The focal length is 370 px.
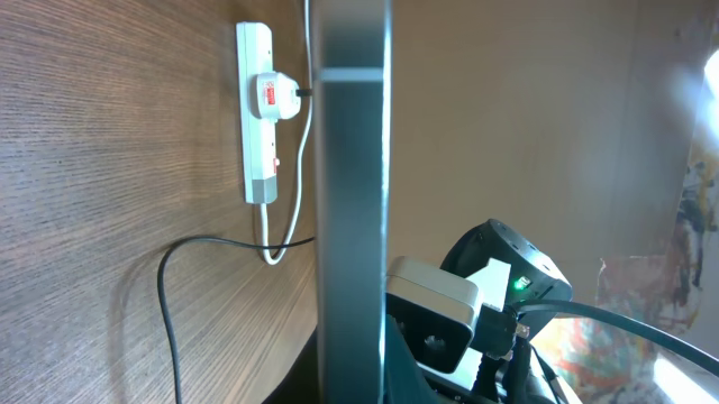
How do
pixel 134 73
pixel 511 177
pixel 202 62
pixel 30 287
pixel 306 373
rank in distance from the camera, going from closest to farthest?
pixel 306 373 < pixel 30 287 < pixel 134 73 < pixel 202 62 < pixel 511 177

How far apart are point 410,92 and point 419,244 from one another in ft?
1.13

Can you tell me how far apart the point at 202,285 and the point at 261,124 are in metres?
0.18

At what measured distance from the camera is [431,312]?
14.8cm

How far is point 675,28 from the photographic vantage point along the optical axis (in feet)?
2.38

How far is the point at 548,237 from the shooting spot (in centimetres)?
83.6

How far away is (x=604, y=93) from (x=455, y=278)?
0.81m

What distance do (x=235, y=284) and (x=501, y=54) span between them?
68.6cm

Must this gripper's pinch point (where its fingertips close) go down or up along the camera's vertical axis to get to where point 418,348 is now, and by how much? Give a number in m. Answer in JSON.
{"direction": "down", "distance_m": 0.033}

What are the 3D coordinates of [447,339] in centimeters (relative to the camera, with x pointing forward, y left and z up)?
(15.3, -3.7, -5.8)

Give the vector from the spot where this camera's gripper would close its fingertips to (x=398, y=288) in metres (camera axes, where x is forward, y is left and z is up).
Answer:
(0.058, -0.017, -0.002)

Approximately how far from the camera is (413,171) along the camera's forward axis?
2.693ft

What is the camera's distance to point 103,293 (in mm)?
224

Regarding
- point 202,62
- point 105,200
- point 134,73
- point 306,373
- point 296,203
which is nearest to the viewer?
point 306,373

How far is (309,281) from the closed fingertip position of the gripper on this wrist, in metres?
0.68

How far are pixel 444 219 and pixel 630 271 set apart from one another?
2235 millimetres

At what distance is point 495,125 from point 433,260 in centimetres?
33.8

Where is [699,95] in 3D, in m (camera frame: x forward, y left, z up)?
(0.755, -0.710, 0.224)

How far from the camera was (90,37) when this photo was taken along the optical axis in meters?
0.21

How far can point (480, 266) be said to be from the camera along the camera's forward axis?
0.23 metres

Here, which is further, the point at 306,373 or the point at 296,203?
the point at 296,203

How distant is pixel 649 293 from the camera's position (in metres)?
2.39

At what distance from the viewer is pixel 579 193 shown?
2.662ft

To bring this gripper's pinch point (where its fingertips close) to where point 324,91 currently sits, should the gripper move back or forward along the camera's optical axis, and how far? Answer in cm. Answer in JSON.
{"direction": "back", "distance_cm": 4.6}

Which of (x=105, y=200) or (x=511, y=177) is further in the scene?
(x=511, y=177)

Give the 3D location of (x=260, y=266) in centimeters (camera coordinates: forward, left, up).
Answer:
(48.0, 13.2, -8.4)

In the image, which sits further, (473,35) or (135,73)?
(473,35)
